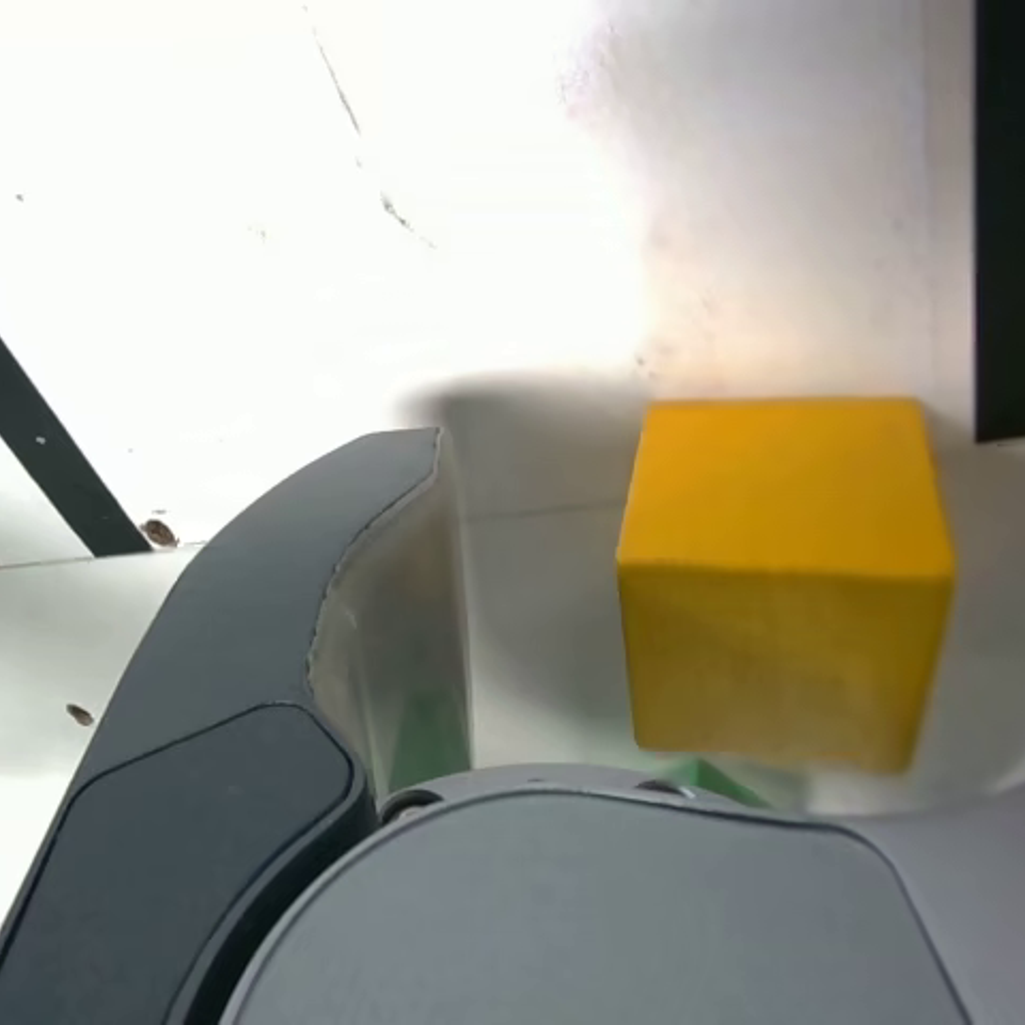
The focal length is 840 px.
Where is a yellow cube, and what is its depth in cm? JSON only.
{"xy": [784, 556], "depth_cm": 10.5}
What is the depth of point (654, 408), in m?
0.14
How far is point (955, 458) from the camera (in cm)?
12.9
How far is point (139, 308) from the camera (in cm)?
15.5
